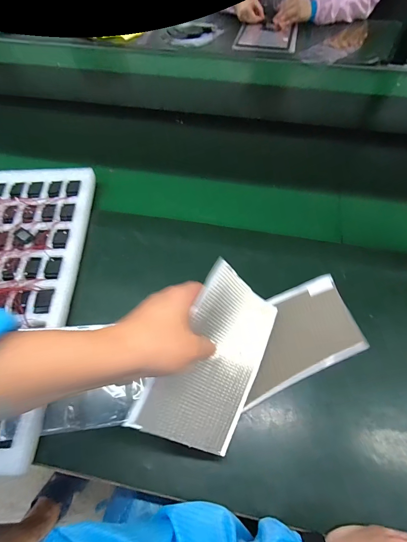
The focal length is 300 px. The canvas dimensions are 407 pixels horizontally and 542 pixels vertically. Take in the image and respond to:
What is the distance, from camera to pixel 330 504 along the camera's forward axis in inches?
13.09

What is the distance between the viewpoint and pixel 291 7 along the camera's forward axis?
960 millimetres

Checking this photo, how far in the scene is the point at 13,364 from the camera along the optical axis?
195 mm

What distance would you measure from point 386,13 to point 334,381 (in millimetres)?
1614

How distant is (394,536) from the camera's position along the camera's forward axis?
288 millimetres

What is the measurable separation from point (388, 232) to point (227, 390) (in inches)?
16.87

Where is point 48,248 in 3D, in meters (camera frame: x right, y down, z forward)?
(-0.252, -0.036, 0.486)

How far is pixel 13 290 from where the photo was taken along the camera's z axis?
17.68 inches

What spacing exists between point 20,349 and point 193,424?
186 millimetres

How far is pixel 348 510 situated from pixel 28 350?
37.1 centimetres

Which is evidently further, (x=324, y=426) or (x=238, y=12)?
(x=238, y=12)

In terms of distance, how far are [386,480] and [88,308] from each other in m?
0.442

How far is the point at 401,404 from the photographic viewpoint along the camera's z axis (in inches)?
14.86

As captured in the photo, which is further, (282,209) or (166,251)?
(282,209)

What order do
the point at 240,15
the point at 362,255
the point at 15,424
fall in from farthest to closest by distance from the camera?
the point at 240,15, the point at 362,255, the point at 15,424

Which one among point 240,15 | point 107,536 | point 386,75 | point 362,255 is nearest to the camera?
point 107,536

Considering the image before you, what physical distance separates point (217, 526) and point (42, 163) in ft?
2.537

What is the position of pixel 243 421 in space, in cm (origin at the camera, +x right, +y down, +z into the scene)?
(5.0, 18.9, 37.5)

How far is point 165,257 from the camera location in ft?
1.603

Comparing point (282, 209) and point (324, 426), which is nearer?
point (324, 426)

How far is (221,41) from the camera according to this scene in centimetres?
95.5

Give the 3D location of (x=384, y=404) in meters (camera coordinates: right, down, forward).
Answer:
(0.229, 0.168, 0.378)

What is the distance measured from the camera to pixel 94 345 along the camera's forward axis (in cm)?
22.8
